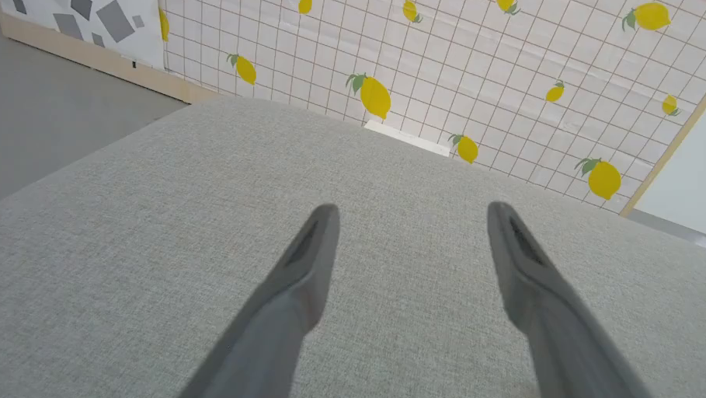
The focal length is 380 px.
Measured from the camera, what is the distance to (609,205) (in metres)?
0.859

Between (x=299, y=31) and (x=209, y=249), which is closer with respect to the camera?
(x=209, y=249)

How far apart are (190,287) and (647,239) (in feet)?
1.364

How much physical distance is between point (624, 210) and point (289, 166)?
89.1cm

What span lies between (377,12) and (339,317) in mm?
749

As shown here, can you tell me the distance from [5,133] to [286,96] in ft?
1.949

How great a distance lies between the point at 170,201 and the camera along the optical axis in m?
0.277

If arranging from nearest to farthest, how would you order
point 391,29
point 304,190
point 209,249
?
1. point 209,249
2. point 304,190
3. point 391,29

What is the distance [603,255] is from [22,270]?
1.334 ft

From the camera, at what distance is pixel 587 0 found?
667 millimetres

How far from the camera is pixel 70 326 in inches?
7.73

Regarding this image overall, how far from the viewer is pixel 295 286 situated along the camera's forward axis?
82mm

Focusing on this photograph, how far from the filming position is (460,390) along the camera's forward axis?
191mm

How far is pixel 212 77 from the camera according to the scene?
101.3 cm

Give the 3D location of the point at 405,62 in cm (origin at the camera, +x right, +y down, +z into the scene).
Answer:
(11.8, -30.9, 83.8)

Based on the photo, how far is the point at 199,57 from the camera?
99.4cm

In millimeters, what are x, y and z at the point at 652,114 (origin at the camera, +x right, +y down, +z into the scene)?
(637, -180, 729)

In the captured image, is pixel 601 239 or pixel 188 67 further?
pixel 188 67

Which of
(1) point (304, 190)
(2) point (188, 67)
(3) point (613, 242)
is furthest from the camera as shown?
(2) point (188, 67)

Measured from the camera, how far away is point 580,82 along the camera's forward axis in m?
0.744

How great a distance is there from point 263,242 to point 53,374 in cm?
11.8

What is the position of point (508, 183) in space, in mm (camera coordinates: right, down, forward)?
(167, -18, 394)
